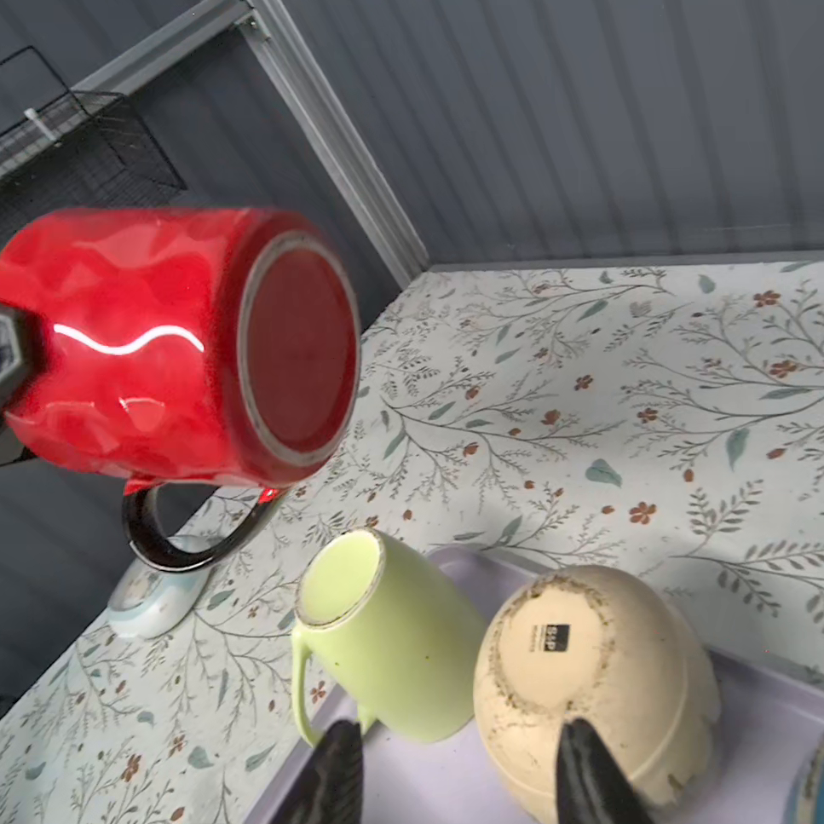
If this photo were converted to a disparity image with closer points shown lighter, which would be darker, the green mug at pixel (390, 624) or the red mug at pixel (197, 312)?
[a] the red mug
[b] the green mug
Answer: b
Using a depth slice that isolates whichever of the green mug at pixel (390, 624) and the red mug at pixel (197, 312) is nearer, would the slice exclude the red mug at pixel (197, 312)?
[a] yes
[b] no
Answer: b
To decrease the gap between the red mug at pixel (197, 312) and the green mug at pixel (390, 624) by moving only the red mug at pixel (197, 312), do I sweep it left or right in the image?
[a] left
[b] right
Answer: b
To place a cup beside the red mug at pixel (197, 312) on the side away from the green mug at pixel (390, 624), should it go left or right of the red mug at pixel (197, 312) in the image?
[a] left
[b] right
Answer: a
